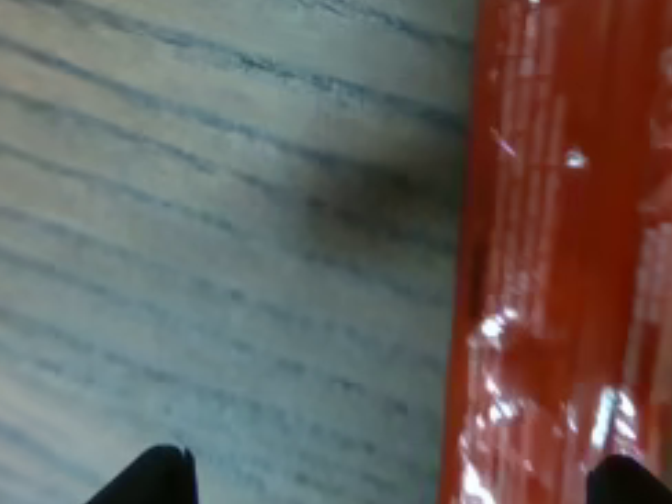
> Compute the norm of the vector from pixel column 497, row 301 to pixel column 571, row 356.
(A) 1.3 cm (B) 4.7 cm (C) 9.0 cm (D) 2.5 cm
(A) 1.3 cm
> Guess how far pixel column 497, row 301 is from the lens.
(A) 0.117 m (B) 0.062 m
(A) 0.117 m
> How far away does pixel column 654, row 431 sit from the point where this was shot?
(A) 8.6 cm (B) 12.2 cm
(B) 12.2 cm
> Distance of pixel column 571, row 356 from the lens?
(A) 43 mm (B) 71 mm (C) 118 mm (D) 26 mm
(C) 118 mm
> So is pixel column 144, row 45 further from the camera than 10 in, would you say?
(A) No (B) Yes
(A) No
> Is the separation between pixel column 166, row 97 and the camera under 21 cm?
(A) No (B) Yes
(B) Yes
